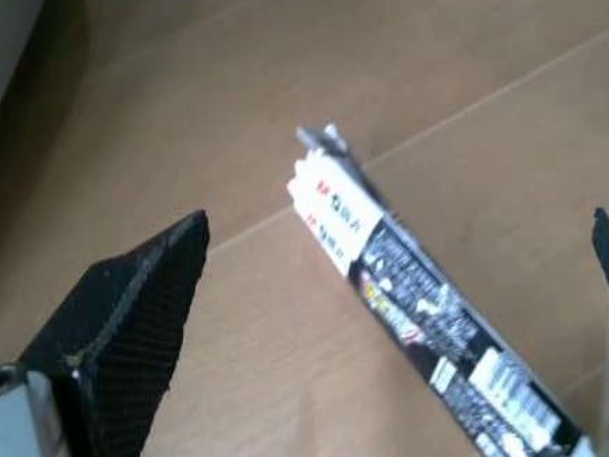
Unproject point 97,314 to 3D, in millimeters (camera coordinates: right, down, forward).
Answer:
(-36, 11, 81)

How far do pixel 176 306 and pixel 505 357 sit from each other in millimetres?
151

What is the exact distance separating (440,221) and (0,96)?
0.282m

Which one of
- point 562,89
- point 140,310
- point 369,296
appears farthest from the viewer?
point 562,89

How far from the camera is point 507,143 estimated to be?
276 millimetres

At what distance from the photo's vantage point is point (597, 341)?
0.228 metres

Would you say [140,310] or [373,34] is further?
[373,34]

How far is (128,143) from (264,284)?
0.121 metres

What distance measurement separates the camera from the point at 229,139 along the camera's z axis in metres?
0.297

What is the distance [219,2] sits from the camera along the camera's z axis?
34.2cm

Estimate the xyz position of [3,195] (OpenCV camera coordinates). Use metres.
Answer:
(-0.189, -0.016, 0.301)

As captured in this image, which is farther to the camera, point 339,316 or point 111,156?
point 111,156

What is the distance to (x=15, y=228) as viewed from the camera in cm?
29.1

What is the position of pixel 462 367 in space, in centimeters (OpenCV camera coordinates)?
(7.3, 4.8, 20.0)

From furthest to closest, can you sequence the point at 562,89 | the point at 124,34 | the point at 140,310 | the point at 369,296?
the point at 124,34, the point at 562,89, the point at 369,296, the point at 140,310

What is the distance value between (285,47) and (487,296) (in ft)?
0.616

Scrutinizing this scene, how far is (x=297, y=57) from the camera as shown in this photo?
31.6cm

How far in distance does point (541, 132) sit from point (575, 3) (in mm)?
98

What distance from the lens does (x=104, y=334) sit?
3.02 inches

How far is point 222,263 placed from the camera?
267 mm

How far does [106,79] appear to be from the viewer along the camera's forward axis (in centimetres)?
32.6

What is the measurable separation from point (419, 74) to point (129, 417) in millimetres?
267

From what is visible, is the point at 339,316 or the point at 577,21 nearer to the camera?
the point at 339,316
